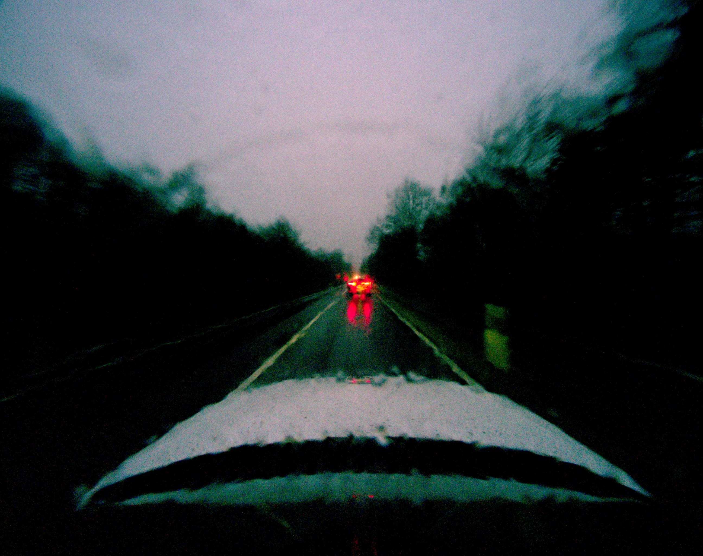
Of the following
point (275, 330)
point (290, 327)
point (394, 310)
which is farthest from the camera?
point (394, 310)

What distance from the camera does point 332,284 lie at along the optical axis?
179ft

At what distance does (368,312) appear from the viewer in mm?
19910

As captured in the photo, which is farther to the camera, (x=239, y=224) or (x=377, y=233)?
(x=377, y=233)

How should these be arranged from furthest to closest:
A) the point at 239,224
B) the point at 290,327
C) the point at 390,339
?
the point at 239,224 → the point at 290,327 → the point at 390,339

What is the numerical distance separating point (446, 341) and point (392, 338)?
1292 millimetres

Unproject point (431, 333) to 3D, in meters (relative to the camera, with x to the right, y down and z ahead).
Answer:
(2.12, 1.57, 7.40)

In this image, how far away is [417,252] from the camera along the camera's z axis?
43.1 m

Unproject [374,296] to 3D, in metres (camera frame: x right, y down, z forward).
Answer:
(1.35, 1.47, 20.10)

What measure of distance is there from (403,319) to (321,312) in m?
3.93

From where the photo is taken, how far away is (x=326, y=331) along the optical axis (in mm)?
7481

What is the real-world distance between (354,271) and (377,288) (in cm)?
221

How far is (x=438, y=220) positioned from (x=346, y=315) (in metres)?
13.4

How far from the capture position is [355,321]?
20.0 meters

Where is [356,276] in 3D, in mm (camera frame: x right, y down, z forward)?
(5, 21, 20357)

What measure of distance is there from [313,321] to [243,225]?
19.5 metres

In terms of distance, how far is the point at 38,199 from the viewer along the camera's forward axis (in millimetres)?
11368

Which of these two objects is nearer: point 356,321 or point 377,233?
point 356,321

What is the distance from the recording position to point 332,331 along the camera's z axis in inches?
300

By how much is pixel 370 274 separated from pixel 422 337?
44.4 feet

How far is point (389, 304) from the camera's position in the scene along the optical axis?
14643 millimetres

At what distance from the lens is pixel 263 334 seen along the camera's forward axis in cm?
724

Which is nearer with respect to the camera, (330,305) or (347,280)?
(330,305)
